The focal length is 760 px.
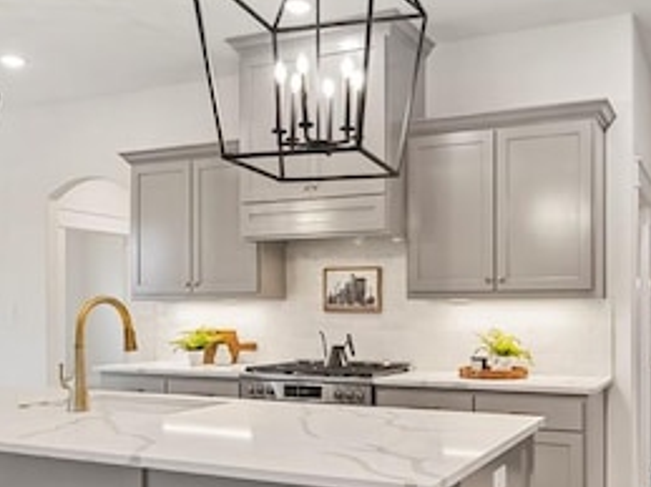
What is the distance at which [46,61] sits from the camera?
553 centimetres

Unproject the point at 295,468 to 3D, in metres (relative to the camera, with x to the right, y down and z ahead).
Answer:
(-0.07, 0.55, 1.83)

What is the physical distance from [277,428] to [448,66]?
3120 millimetres

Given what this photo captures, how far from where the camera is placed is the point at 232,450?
2.06 m

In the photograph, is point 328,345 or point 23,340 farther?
point 23,340

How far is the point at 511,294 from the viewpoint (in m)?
4.20

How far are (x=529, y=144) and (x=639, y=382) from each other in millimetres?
1924

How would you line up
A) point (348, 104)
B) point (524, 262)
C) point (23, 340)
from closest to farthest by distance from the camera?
point (348, 104), point (524, 262), point (23, 340)

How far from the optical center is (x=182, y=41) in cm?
505

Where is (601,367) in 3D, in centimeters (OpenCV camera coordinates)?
(159, 72, 418)

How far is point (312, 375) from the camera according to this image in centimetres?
438

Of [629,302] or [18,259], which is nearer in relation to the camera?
[629,302]

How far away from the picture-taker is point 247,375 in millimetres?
4573

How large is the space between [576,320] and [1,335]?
15.7 feet

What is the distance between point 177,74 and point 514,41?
2426mm

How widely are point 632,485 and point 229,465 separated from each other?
2996 millimetres

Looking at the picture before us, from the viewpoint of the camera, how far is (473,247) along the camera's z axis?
14.1 ft

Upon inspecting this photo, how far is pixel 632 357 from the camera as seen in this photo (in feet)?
13.7

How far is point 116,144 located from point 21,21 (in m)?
1.53

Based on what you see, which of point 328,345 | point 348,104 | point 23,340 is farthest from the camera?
point 23,340

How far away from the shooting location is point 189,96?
19.4 feet

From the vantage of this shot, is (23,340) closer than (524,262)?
No

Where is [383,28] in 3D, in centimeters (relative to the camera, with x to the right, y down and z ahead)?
(35, -119, 445)
